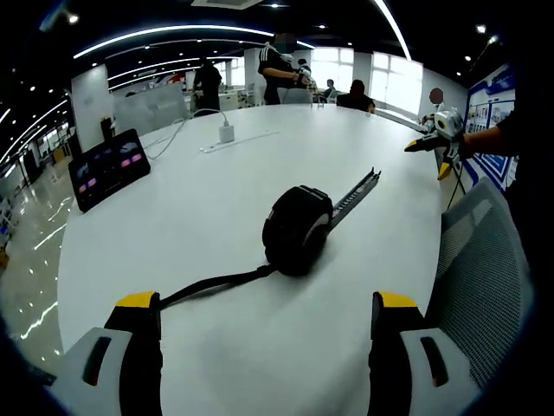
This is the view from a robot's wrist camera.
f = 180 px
How distant is the case at pixel (296, 230) from the point at (262, 326)? (Unit: inches) Roughly is fine.
4

How far is the point at (239, 217) to the point at (414, 186)? (Unit: inches) Roughly is fine.
18

Give me the range from the camera to the case at pixel (296, 230). (Unit: inches) Roughly is fine.
6

For the point at (230, 66) and the point at (317, 173), how much farther from the camera is the first? (Unit: inches) Roughly is fine.
182

